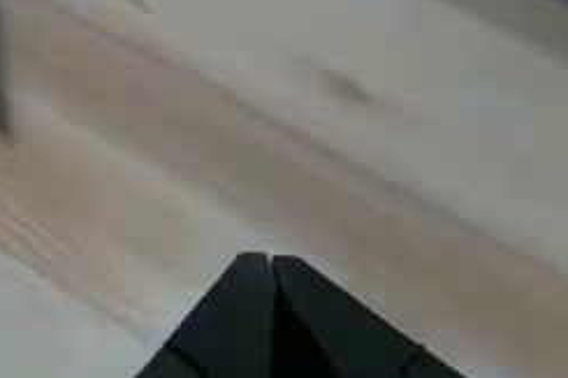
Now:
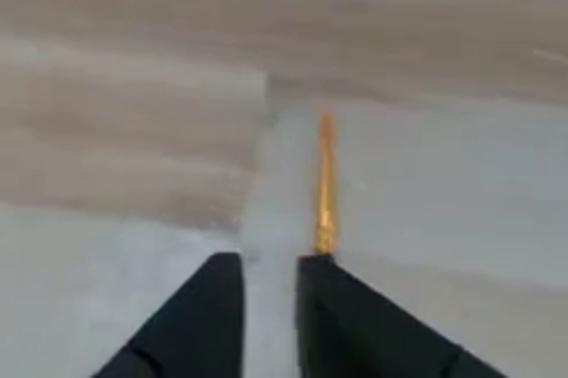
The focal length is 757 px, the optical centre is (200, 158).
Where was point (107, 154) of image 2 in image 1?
[185, 300]
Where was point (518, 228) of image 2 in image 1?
out of view
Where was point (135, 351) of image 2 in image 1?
on the gripper
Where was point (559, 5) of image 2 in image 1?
out of view
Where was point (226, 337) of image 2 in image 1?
on the gripper
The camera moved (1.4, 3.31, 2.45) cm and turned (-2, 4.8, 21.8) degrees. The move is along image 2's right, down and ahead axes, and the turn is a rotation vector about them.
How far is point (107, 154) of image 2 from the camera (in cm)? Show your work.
Match in image 1: (185, 300)
Lens distortion: small
Corrected for the turn = (185, 300) rotated by (2, -4.8, -21.8) degrees = (172, 281)
Shift in y = 281 − 154 = 127 px
Pixels from centre = 281 − 158 = 123 px
Depth = (focal length × move down − pixels from centre × move ahead) ÷ shift = (757 × 3.31 − 123 × 2.45) ÷ 127 = (2505.67 − 301.35) ÷ 127 = 2204.32 ÷ 127 = 17.4 cm
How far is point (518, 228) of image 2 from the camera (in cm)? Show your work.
Match in image 1: out of view, so can't triangulate
Depth by eye ≈ 15.8 cm
